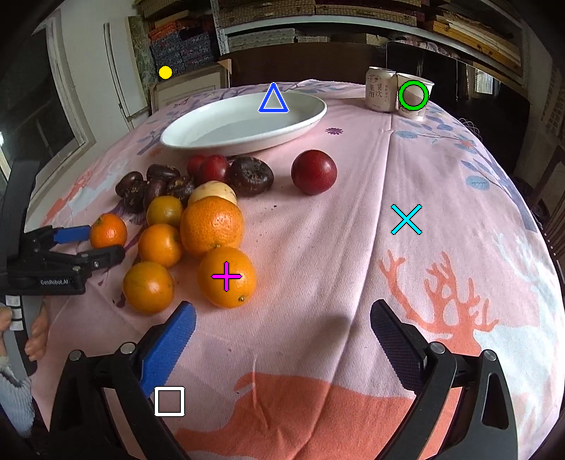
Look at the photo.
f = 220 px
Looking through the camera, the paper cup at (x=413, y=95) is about 27.2 cm away.
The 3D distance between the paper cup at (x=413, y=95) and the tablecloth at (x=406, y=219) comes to 29.4 cm.
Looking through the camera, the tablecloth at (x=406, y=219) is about 16.3 cm away.
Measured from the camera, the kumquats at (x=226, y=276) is 11.6 cm away.
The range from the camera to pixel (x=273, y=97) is 35.8 cm.
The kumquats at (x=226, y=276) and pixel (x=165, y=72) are 178.4 cm apart.
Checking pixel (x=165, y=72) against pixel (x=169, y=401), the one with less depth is pixel (x=169, y=401).
